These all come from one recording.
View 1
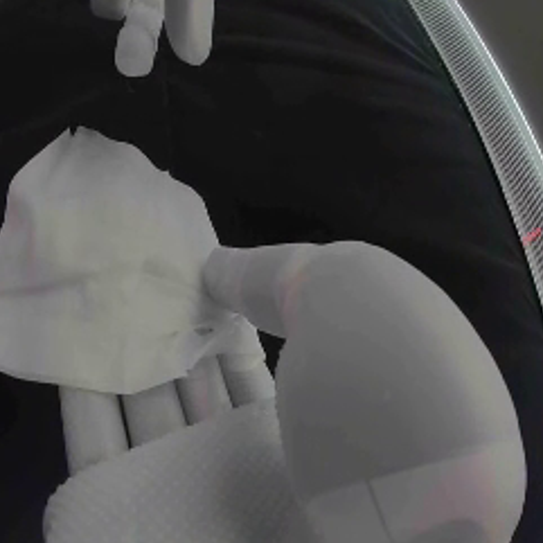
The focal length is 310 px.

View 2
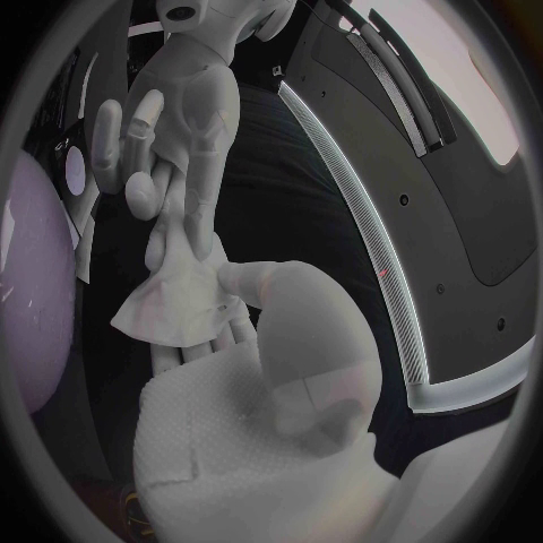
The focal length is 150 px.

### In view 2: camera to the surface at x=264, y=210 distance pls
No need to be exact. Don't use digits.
eighty-two centimetres

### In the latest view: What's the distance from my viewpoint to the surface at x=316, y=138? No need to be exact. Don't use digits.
one hundred forty-one centimetres

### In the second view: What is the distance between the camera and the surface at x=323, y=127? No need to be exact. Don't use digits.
one hundred thirty-eight centimetres

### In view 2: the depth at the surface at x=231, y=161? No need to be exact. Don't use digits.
eighty-nine centimetres

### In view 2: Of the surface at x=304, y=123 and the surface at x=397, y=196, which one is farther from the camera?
the surface at x=304, y=123

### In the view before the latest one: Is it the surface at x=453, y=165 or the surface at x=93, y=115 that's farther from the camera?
the surface at x=453, y=165

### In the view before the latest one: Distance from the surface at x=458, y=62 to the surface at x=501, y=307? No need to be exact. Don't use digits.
eighty-seven centimetres

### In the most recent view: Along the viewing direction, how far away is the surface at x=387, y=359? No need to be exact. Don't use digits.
seventy-nine centimetres

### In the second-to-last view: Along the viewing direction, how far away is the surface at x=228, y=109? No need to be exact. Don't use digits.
seventy-three centimetres

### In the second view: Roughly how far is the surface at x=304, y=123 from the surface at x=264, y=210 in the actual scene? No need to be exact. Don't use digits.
one hundred forty-six centimetres

